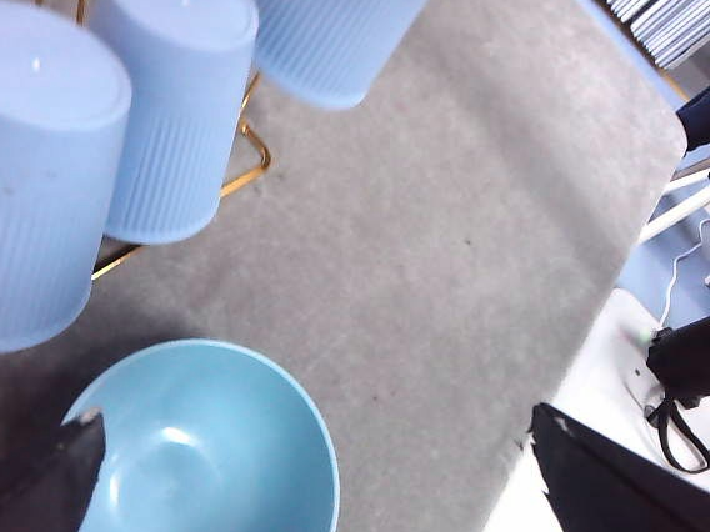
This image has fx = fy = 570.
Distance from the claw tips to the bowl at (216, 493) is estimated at 17 centimeters.
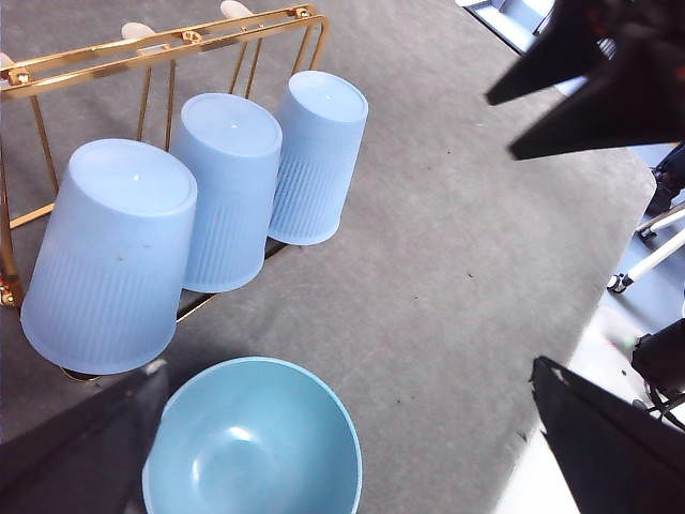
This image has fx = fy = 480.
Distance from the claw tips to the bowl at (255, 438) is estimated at 22 centimeters.
